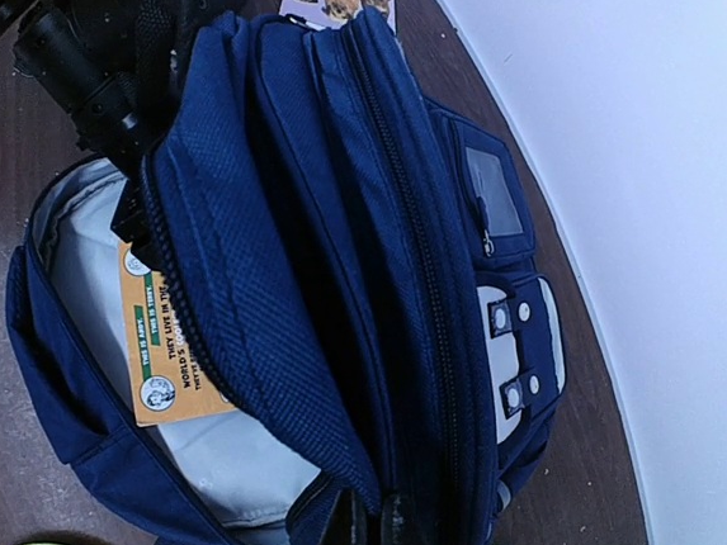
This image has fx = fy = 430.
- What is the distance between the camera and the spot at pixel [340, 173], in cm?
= 9.3
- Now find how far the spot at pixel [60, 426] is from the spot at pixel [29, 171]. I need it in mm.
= 222
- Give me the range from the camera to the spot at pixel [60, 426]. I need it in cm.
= 22.9
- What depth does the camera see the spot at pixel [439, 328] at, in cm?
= 8.8
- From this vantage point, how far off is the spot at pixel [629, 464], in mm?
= 476
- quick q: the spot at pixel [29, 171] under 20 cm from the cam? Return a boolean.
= False
